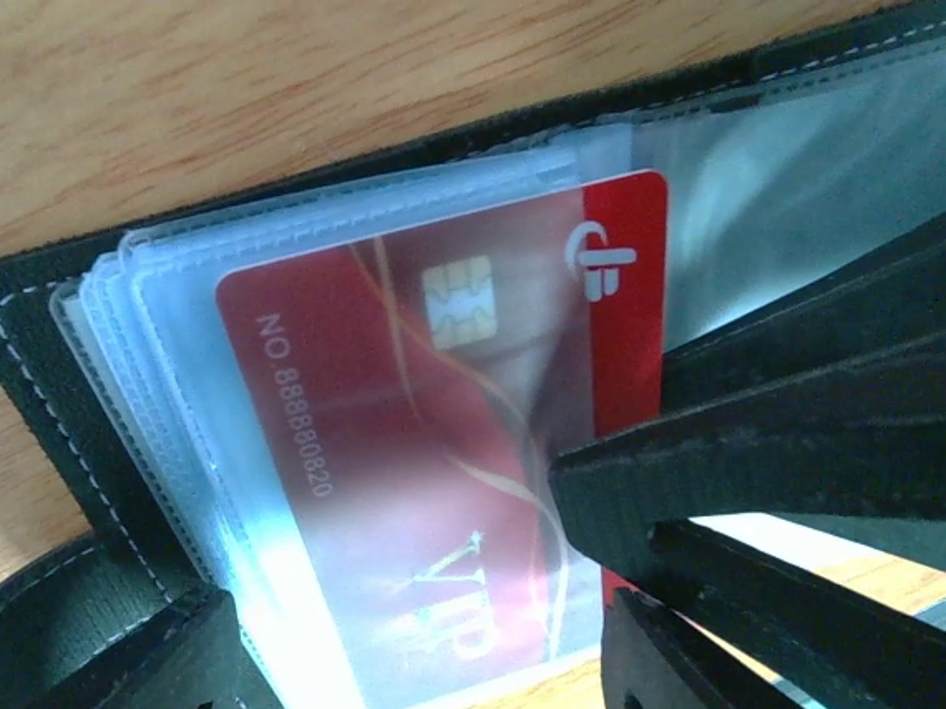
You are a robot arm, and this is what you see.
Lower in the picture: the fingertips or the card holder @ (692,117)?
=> the fingertips
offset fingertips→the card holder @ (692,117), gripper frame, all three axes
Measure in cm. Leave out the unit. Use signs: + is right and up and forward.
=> (3.4, 6.8, 1.9)
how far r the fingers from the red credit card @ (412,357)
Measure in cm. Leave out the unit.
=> 4.1
